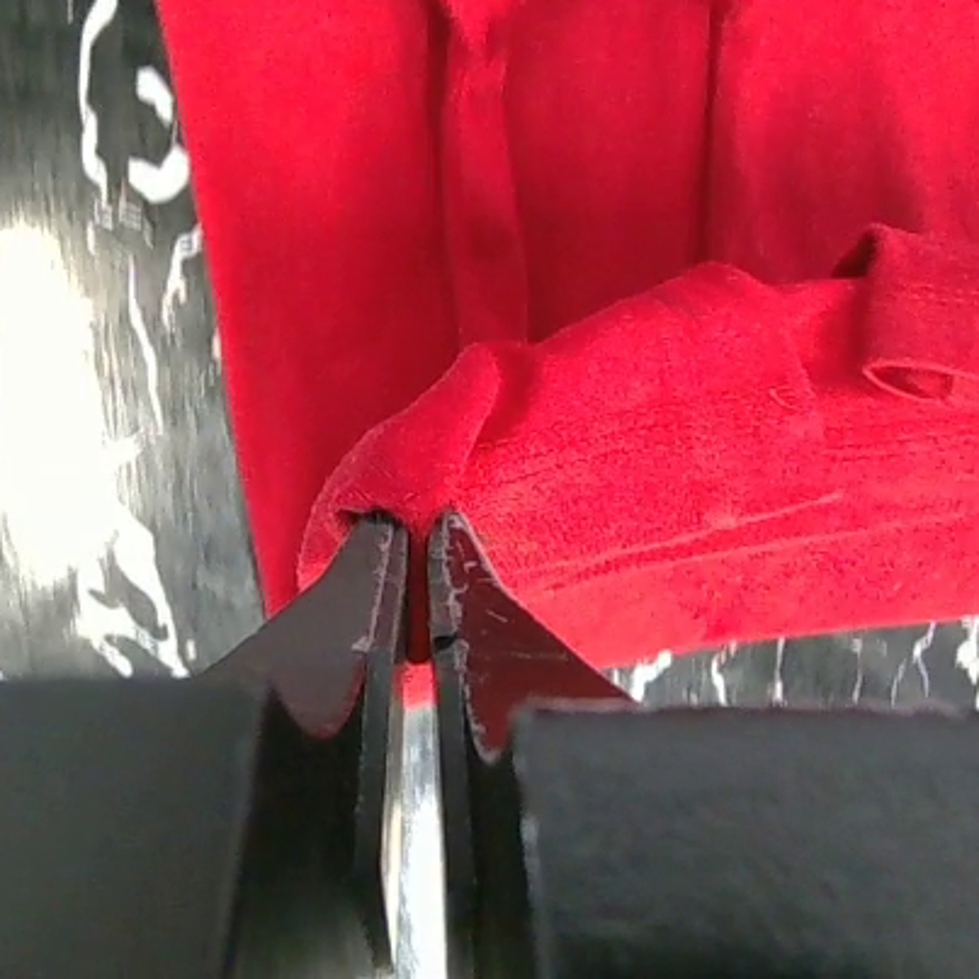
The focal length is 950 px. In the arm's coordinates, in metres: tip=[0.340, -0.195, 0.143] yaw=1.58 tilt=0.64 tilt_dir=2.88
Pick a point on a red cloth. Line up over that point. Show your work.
Red cloth: at (513, 66)
Spot straight below the gripper: (339, 367)
Error right in the image ≈ 0.047 m
Error up in the image ≈ 0.081 m
Image right, in the arm's axes = (cos(yaw), sin(yaw)) = (cos(1.58), sin(1.58)) = (-0.009, 1.000)
Image up, in the arm's axes = (-sin(yaw), cos(yaw)) = (-1.000, -0.009)
Move = error right · image right + error up · image up = 0.047 · (-0.009, 1.000) + 0.081 · (-1.000, -0.009) = (-0.081, 0.046) m
Goal = tip + move = (0.340, -0.195) + (-0.081, 0.046) = (0.259, -0.149) m
Length of the move = √((-0.081)² + 0.046²) = 0.093 m
Lined up before moving (within 0.02 m)? 0.093 ≥ 0.02, so no
